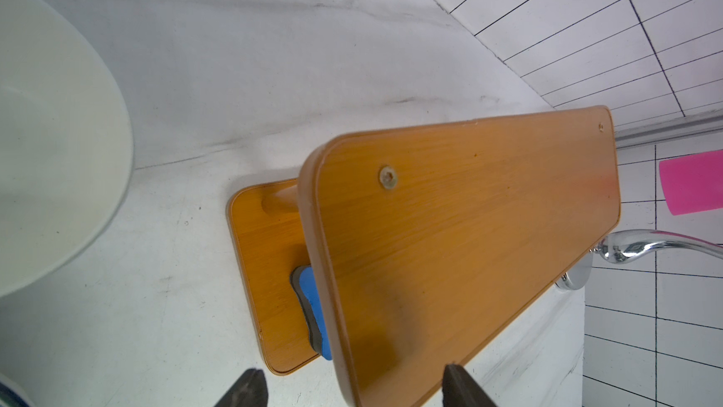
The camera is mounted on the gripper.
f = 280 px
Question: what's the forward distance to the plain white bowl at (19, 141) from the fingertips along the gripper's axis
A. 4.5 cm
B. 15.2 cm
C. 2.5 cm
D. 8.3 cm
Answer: D

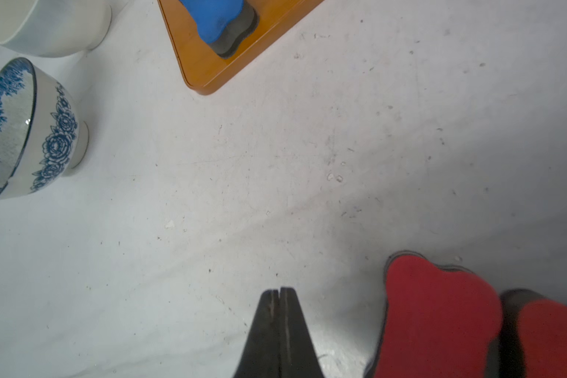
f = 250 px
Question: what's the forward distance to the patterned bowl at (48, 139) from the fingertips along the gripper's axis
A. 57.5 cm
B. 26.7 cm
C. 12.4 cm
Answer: C

